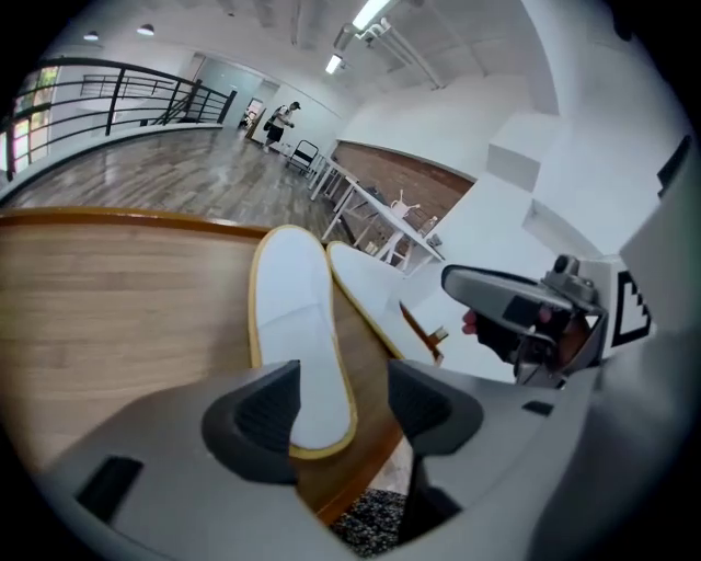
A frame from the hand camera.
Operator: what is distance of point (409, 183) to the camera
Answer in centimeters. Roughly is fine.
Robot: approx. 174 centimeters
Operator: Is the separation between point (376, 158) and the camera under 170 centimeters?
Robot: no
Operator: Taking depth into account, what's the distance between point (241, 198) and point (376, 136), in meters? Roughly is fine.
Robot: approx. 2.60 meters
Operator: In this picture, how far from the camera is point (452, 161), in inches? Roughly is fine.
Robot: approx. 46 inches
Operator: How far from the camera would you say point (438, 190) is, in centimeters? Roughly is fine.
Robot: approx. 139 centimeters
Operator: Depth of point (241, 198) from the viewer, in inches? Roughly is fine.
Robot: approx. 58 inches
